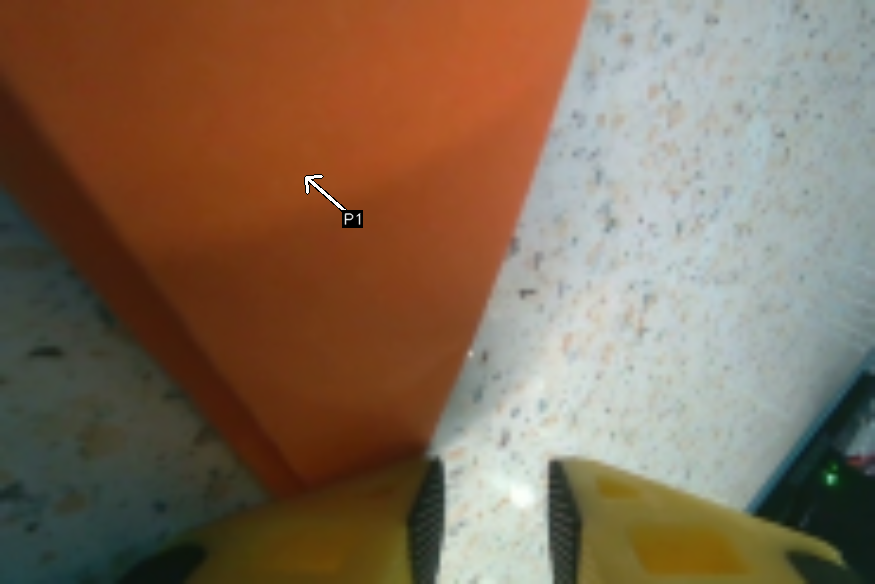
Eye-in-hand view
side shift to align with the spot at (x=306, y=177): 2 cm left.
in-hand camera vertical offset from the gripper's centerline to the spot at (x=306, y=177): 5 cm up.
